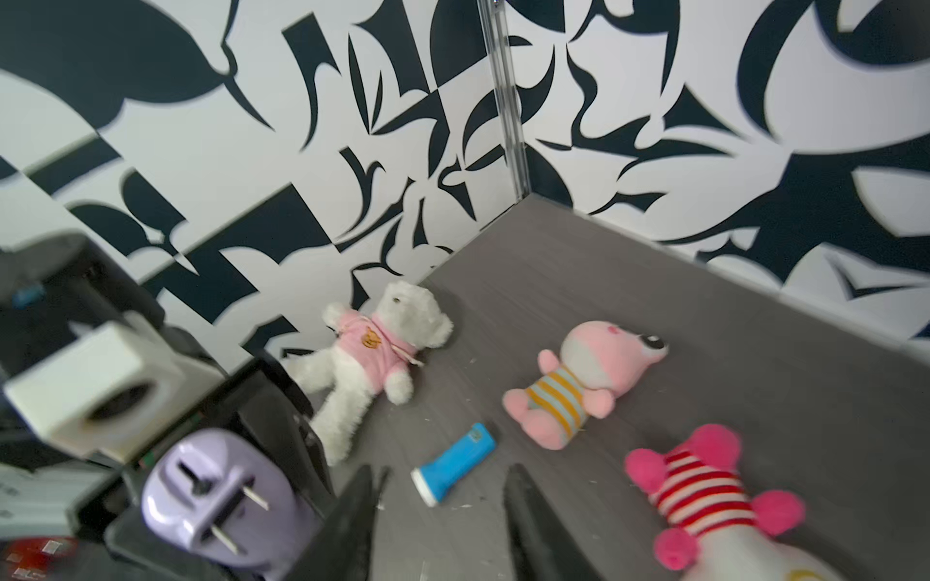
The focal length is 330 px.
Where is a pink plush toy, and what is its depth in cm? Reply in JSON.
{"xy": [608, 356], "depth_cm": 39.4}
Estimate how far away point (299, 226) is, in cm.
61.5
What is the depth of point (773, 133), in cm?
39.0
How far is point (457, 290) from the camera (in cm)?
68.5
